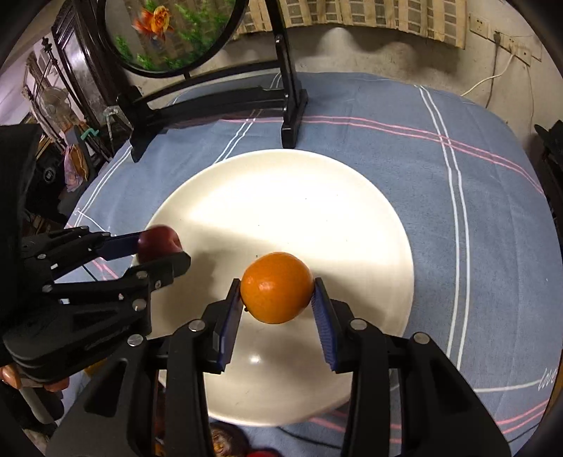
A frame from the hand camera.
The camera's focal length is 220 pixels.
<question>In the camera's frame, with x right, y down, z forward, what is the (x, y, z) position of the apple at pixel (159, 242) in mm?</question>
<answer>(-88, 9, 142)</answer>
